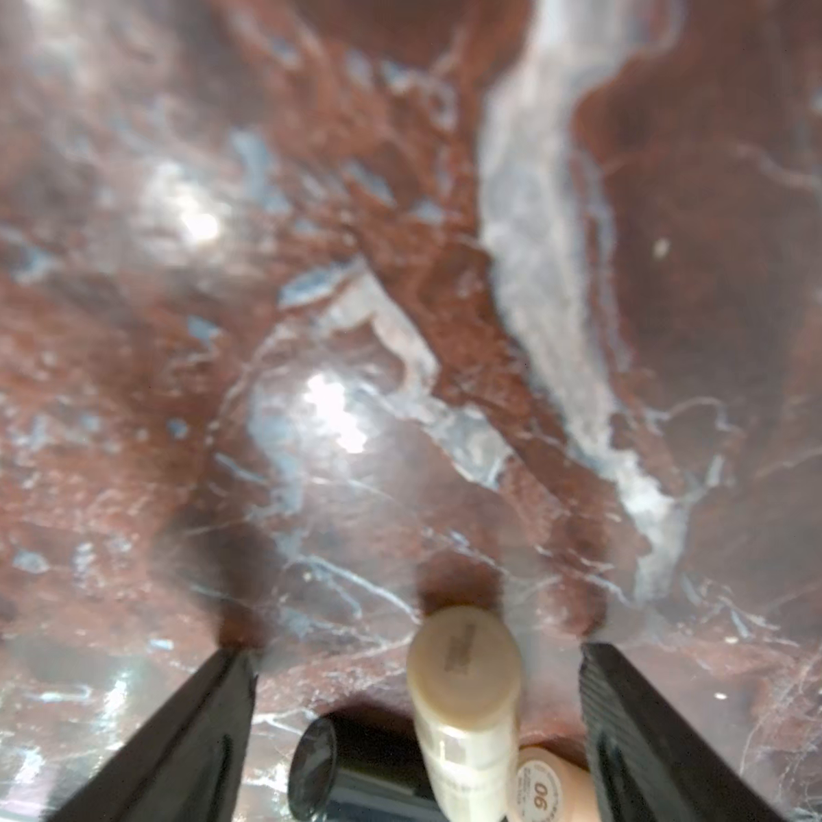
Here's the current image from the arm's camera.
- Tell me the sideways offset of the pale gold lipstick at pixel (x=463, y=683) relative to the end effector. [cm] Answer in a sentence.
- The lateral move that lines the hand up with the pale gold lipstick at pixel (x=463, y=683) is 0.8 cm to the right.
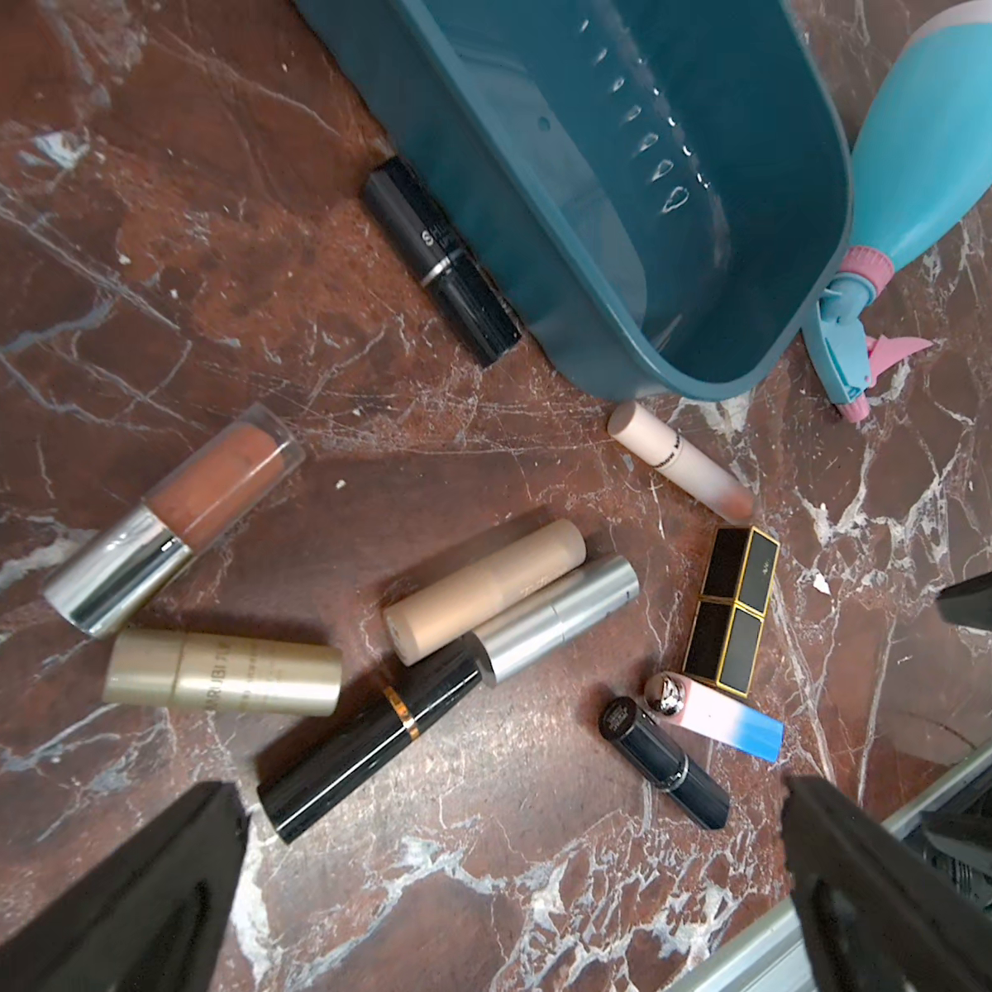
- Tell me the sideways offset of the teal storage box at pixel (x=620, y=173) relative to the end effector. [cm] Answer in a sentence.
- The lateral move that lines the hand up with the teal storage box is 5.4 cm to the right.
